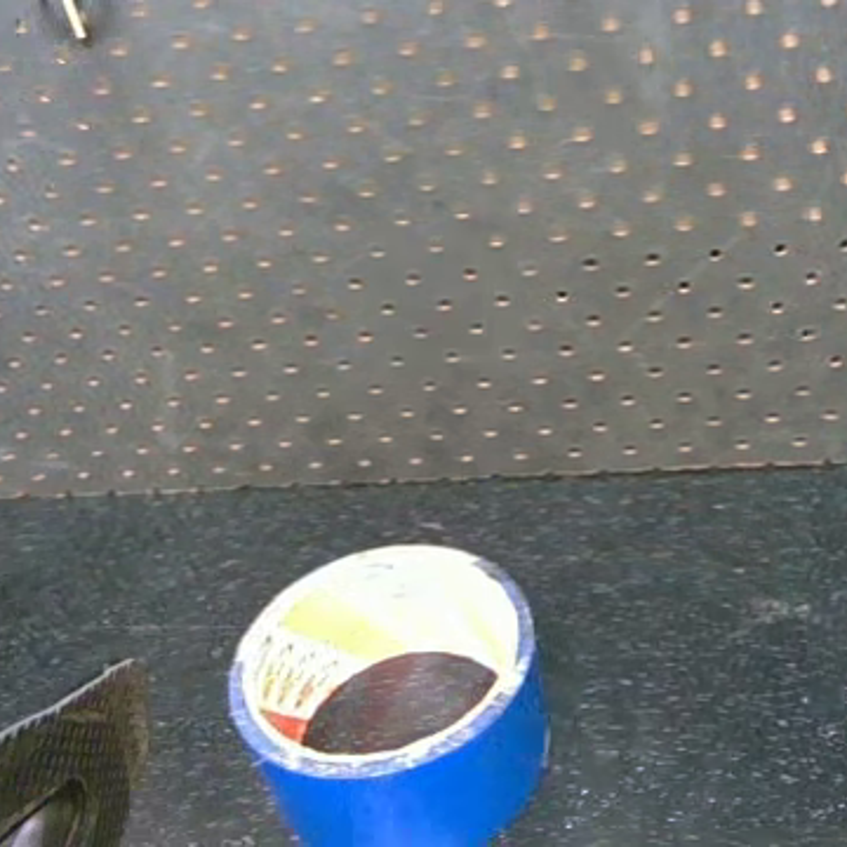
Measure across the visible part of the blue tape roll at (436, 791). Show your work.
Actual size: about 9.0 cm
Opposite edges: (231, 696), (539, 696)
Size in pixels = 539 - 231 = 308 px
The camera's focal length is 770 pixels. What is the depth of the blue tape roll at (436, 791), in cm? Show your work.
Depth = focal length * actual size / size in pixels = 770 * 9.0 / 308 = 22.5 cm
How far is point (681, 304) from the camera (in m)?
0.32
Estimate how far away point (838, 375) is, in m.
0.33
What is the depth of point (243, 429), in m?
0.38
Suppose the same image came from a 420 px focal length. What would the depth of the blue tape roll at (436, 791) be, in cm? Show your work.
Depth = focal length * actual size / size in pixels = 420 * 9.0 / 308 = 12.3 cm
